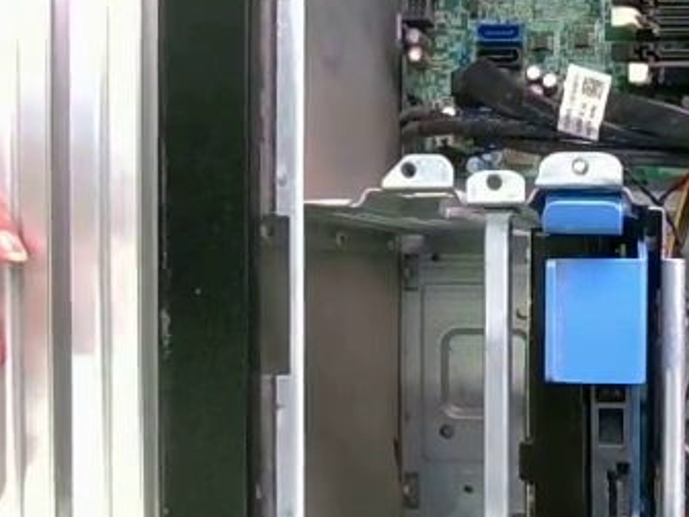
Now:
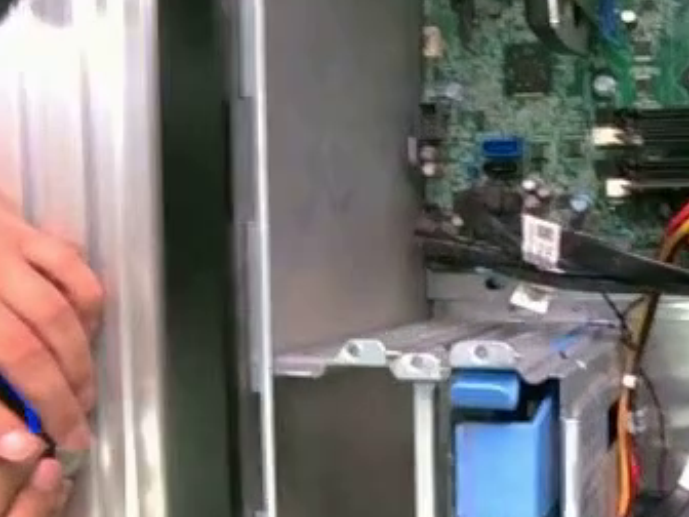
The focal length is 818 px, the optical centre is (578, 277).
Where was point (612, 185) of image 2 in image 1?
[634, 70]
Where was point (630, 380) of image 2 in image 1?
hidden
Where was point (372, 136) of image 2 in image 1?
out of view
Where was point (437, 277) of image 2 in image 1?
hidden
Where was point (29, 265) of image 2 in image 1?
out of view
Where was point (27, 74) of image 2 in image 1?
out of view
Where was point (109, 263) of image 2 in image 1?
out of view
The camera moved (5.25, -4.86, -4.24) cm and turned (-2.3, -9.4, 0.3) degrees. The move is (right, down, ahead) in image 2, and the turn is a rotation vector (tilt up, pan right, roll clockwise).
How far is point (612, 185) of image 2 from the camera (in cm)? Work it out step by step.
In image 1: (634, 70)
Lens distortion: small
With the camera's turn undone = (634, 70) rotated by (2.3, 9.4, -0.3) degrees = (772, 28)
Shift in x = 772 - 612 = 160 px
Pixels from centre = 772 - 578 = 194 px
Depth = (focal length * move right - pixels from centre * move ahead) / shift = (818 * 5.25 - 194 * (-4.24)) / 160 = (4294.5 - (-822.56)) / 160 = 5117.06 / 160 = 32.0 cm
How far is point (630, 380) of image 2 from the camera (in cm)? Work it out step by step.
In image 1: hidden, so can't triangulate
Estimated depth ~ 29.1 cm
